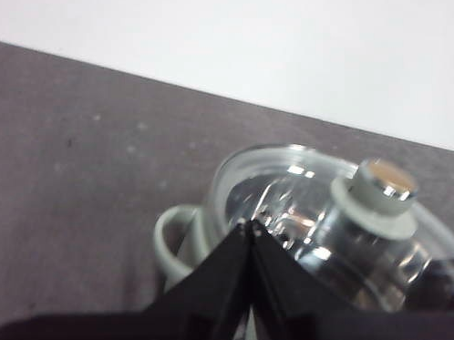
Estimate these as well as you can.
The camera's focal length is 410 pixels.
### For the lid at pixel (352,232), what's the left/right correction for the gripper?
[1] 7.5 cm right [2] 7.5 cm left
1

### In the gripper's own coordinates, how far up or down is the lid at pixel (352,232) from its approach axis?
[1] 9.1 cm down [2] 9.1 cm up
1

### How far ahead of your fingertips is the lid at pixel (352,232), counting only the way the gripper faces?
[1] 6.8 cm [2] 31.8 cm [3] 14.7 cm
3

